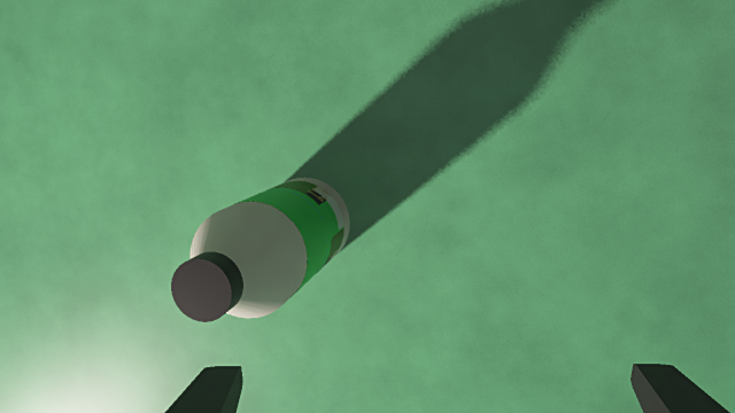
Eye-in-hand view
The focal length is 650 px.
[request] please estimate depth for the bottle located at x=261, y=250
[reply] about 31.6 centimeters
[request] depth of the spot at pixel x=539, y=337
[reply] about 41.7 centimeters
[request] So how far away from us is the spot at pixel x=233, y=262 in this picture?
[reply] about 30.1 centimeters
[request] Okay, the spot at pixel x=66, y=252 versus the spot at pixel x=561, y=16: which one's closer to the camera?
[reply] the spot at pixel x=561, y=16
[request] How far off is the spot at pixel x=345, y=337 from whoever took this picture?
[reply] about 44.8 centimeters
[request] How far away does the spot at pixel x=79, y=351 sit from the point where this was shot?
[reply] about 50.2 centimeters
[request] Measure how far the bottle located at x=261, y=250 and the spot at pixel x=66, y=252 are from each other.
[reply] about 24.6 centimeters
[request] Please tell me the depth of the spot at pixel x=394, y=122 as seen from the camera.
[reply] about 41.3 centimeters
